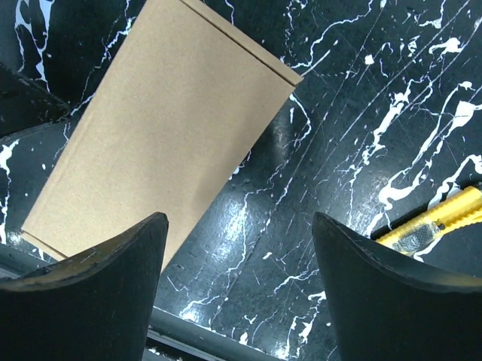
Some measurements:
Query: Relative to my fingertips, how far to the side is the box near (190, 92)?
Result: Left: 0.028 metres.
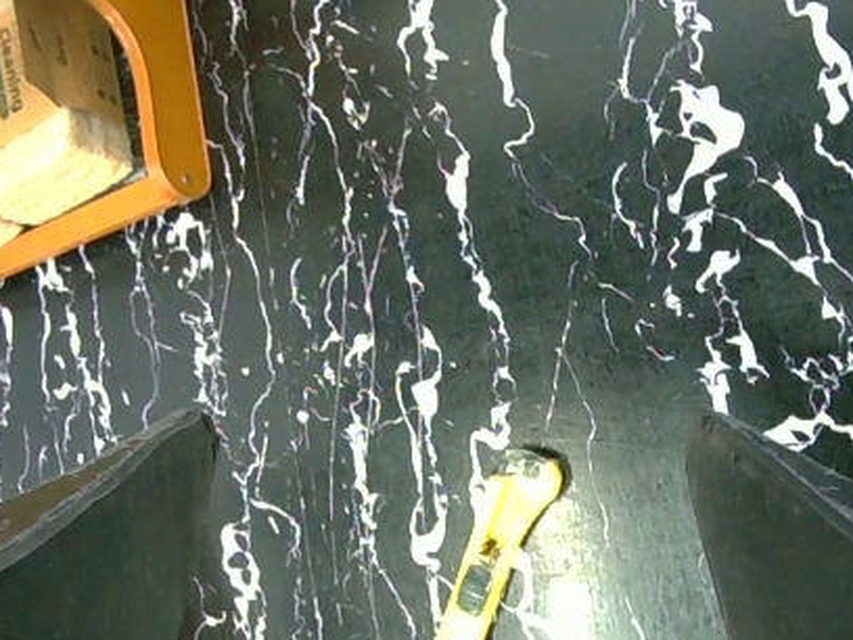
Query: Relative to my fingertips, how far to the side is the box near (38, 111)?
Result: Left: 0.237 metres.
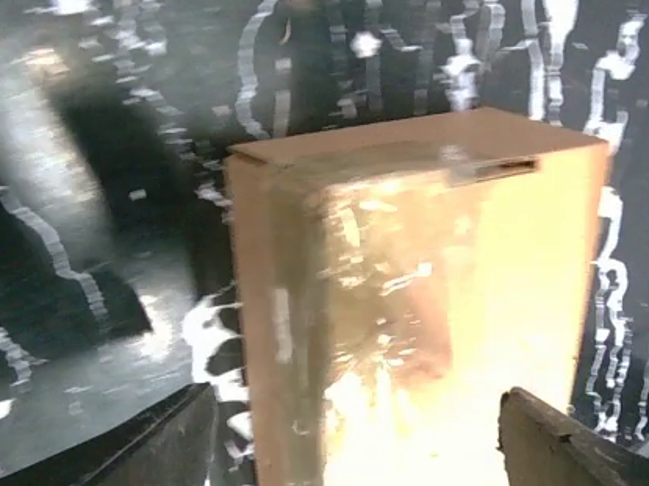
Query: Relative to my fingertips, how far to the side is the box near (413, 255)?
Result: Right: 0.013 metres.
